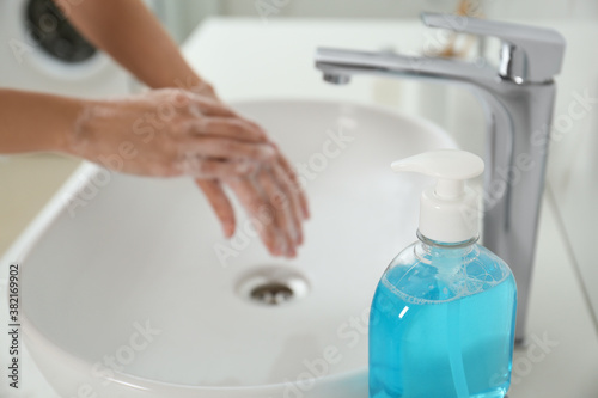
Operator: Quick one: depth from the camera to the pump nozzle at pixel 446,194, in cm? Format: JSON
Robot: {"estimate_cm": 63.0}
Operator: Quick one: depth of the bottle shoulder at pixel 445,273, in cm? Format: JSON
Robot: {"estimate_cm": 64.5}
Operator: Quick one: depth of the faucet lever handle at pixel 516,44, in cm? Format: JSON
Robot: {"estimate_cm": 73.3}
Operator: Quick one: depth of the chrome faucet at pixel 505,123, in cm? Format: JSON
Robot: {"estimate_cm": 76.2}
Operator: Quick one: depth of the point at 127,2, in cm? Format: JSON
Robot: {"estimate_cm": 102.1}
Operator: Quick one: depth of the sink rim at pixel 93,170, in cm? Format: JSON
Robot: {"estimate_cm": 93.5}
